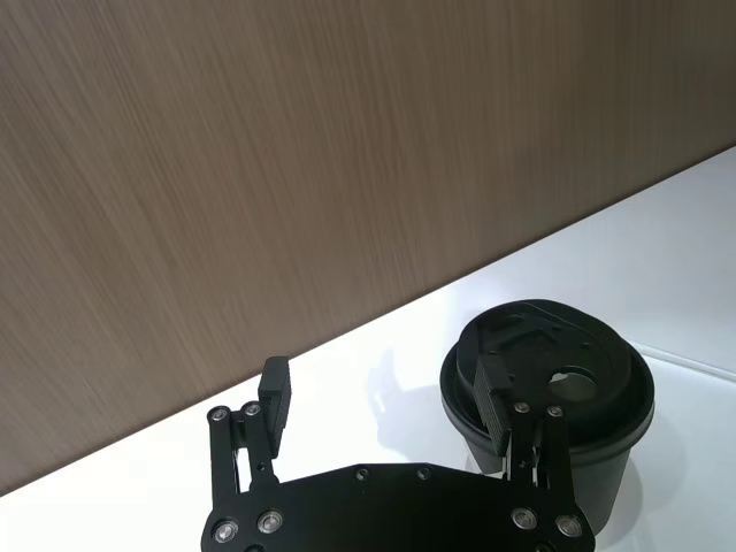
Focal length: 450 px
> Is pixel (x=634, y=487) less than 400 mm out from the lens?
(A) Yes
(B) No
A
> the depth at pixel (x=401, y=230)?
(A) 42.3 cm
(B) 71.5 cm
A
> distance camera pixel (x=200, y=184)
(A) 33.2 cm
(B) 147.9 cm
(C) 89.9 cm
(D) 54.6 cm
A
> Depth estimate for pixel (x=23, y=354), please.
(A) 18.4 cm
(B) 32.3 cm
B
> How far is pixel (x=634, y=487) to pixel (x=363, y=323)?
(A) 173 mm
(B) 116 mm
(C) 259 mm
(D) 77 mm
C
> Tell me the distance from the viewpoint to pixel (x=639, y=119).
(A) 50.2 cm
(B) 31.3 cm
A
